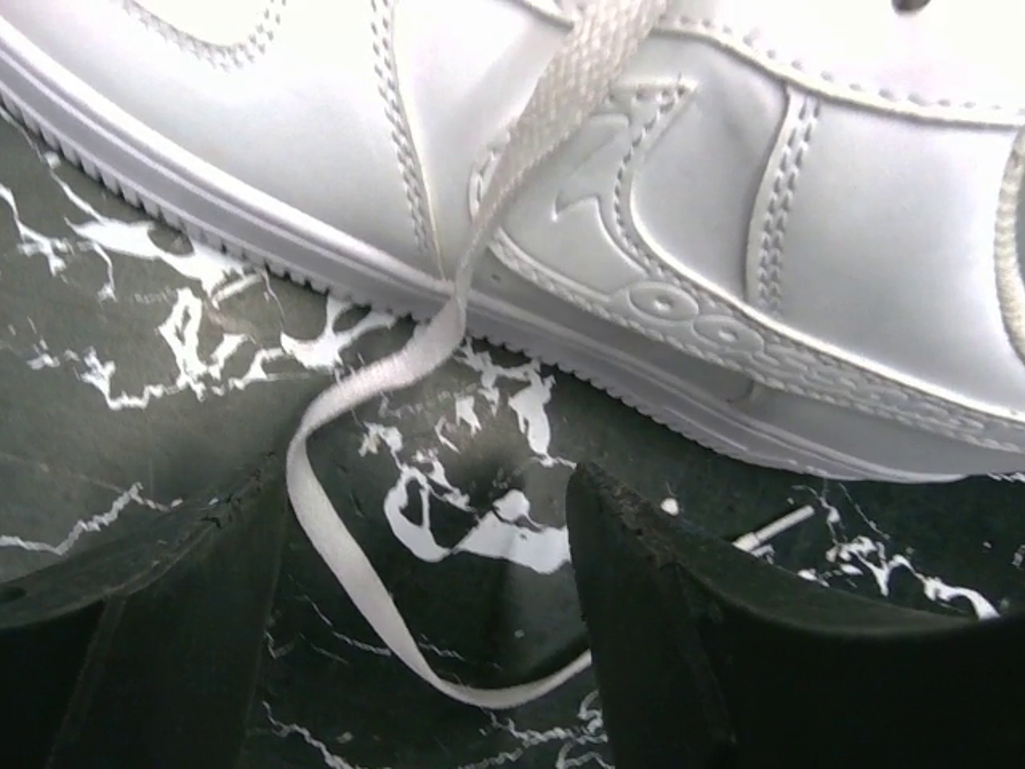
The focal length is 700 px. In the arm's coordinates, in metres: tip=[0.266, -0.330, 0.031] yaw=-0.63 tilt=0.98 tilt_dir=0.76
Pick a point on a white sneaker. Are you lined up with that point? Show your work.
White sneaker: pixel (747, 199)
Going straight down, the gripper lands at: (411, 471)
Gap right in the picture ≈ 0.028 m
Gap up in the picture ≈ 0.039 m
Picture right, in the arm's axes = (cos(yaw), sin(yaw)) = (cos(-0.63), sin(-0.63)) = (0.808, -0.589)
Picture up, in the arm's axes = (-sin(yaw), cos(yaw)) = (0.589, 0.808)
Move = gap right · picture right + gap up · picture up = 0.028 · (0.808, -0.589) + 0.039 · (0.589, 0.808) = (0.046, 0.015) m
Goal = tip + move = (0.266, -0.330) + (0.046, 0.015) = (0.312, -0.315) m
Distance to move = √(0.046² + 0.015²) = 0.048 m
Lined up (within 0.02 m)? 0.048 ≥ 0.02, so no
